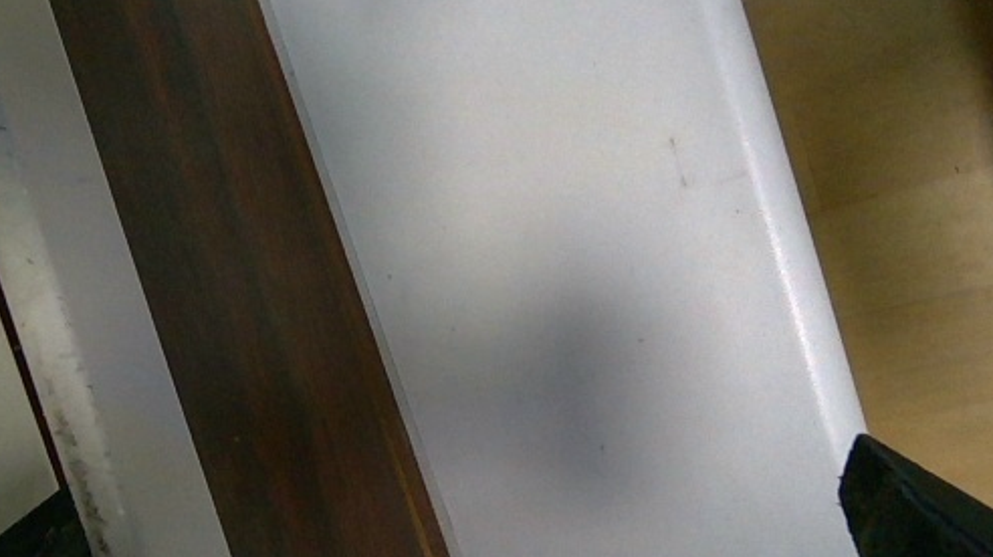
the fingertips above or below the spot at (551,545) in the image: above
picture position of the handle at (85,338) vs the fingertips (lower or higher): higher
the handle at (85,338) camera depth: 8.2 centimetres
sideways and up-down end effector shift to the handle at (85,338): left by 4.5 centimetres / up by 2.3 centimetres
